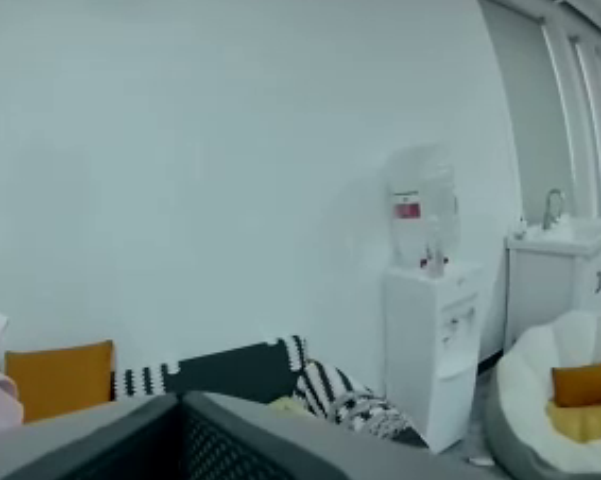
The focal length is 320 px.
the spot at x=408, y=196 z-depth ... 1420 mm
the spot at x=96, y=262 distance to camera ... 1021 mm
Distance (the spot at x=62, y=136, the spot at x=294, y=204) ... 985 mm
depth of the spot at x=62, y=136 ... 949 mm
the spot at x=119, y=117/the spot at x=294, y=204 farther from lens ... the spot at x=294, y=204
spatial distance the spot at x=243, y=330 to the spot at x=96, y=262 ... 657 mm
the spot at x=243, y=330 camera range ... 1296 mm
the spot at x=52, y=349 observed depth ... 936 mm
